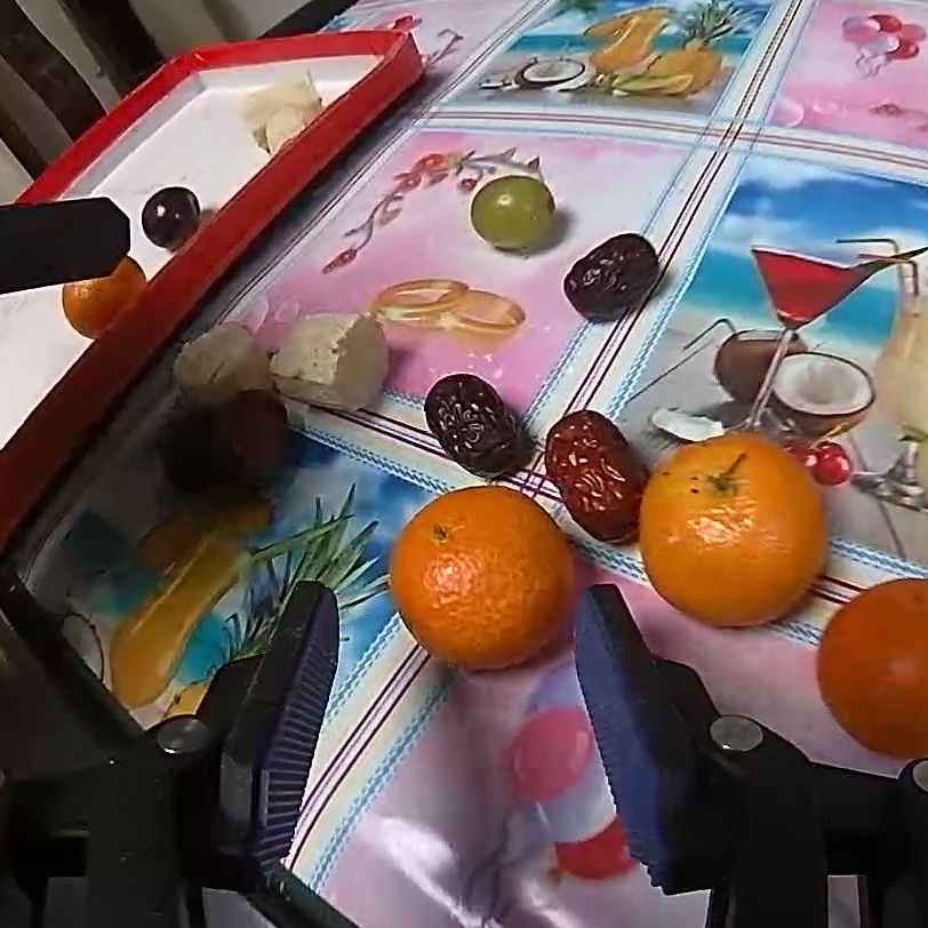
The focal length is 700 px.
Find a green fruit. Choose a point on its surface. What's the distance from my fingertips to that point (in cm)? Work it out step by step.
Where the fingertips would meet: at (454, 614), depth ≈ 12.9 cm
Green fruit: at (516, 209), depth ≈ 20.6 cm
Forward = object depth − fingertip depth = 20.6 − 12.9 = 7.7 cm
Right of the fingertips ≈ 1.9 cm
Down from the fingertips ≈ -10.1 cm
Straight-line distance = √(forward² + right² + down²) = √(7.7² + 1.9² + (-10.1)²) = 12.8 cm
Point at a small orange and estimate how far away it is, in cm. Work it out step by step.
Location: (484, 570)
Edges: (418, 512), (548, 643)
Size in the image = √((548 − 418)² + (643 − 512)²) = 185 px
Actual size ≈ 3.5 cm
Distance = focal length × actual size ÷ size in the image = 700 × 3.5 ÷ 185 = 13.2 cm
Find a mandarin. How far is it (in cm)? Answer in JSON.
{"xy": [730, 513], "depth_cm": 11.3}
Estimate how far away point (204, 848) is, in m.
0.062
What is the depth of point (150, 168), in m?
0.365
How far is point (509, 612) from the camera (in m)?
0.122
